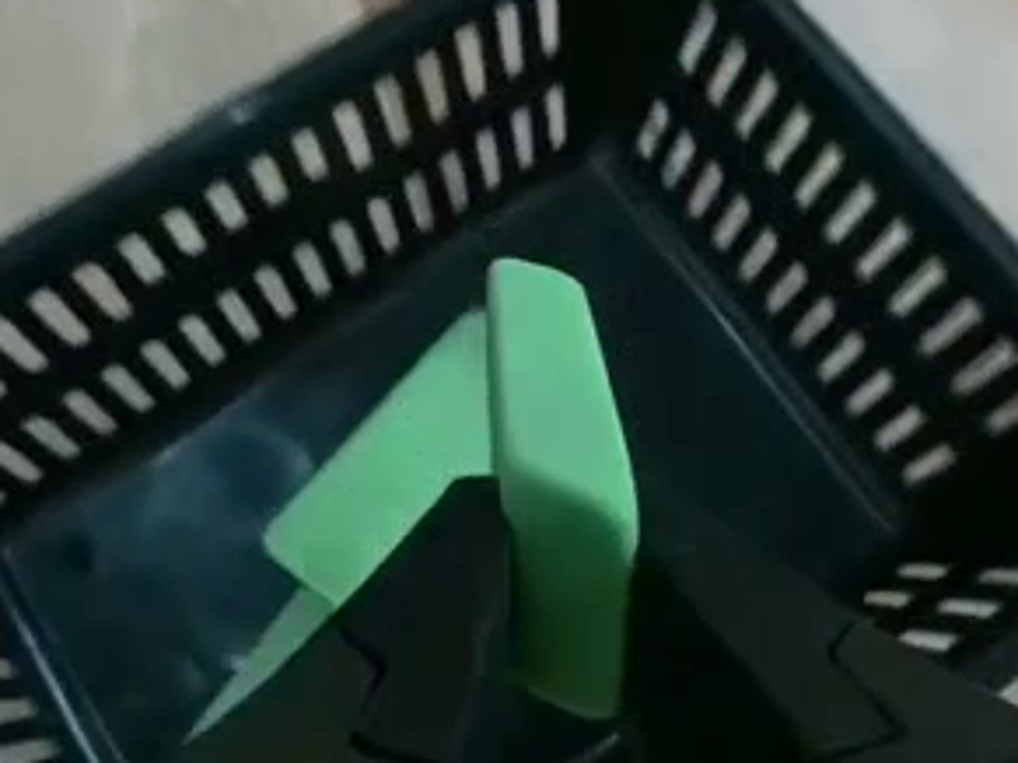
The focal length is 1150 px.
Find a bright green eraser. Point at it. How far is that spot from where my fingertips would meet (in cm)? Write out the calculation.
Where the fingertips would meet: at (576, 535), depth ≈ 10.9 cm
Bright green eraser: at (554, 418), depth ≈ 10.4 cm
Forward = object depth - fingertip depth = 10.4 - 10.9 = -0.5 cm
Right of the fingertips ≈ -0.2 cm
Down from the fingertips ≈ -1.1 cm
Straight-line distance = √(forward² + right² + down²) = √((-0.5)² + (-0.2)² + (-1.1)²) = 1.2 cm
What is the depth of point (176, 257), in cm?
15.6
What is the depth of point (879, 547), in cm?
17.7
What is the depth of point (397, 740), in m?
0.060
